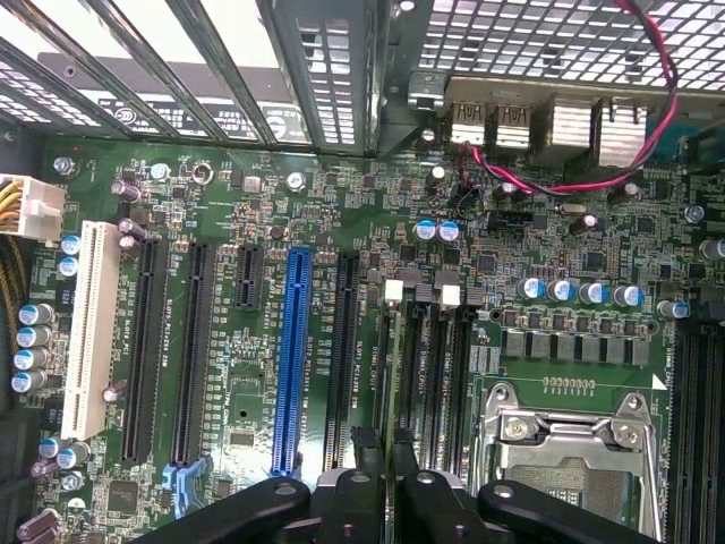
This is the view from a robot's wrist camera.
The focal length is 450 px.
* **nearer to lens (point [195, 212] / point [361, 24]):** point [361, 24]
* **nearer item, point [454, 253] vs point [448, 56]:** point [448, 56]
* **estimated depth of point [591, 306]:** 188 mm
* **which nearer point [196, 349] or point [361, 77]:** point [361, 77]
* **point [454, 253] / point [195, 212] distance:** 112 mm
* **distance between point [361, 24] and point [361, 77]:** 25 mm
